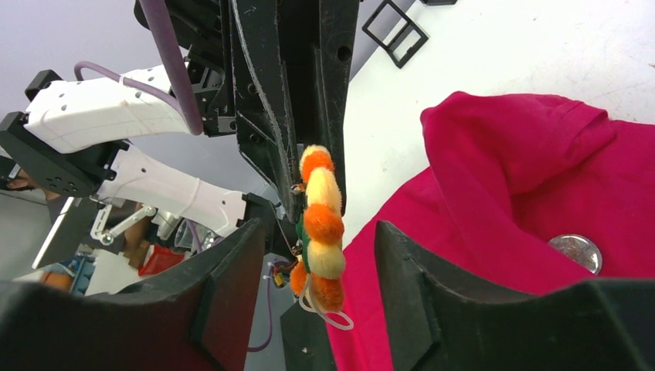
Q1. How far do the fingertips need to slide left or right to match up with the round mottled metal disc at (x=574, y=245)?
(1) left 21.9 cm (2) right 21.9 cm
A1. (2)

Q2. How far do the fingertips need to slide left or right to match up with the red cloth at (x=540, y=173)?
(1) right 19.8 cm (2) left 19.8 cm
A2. (1)

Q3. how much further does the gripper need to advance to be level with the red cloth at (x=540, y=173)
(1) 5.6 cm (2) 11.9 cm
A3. (2)

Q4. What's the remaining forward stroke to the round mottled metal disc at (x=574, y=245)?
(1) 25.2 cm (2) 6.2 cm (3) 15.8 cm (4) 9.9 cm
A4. (2)

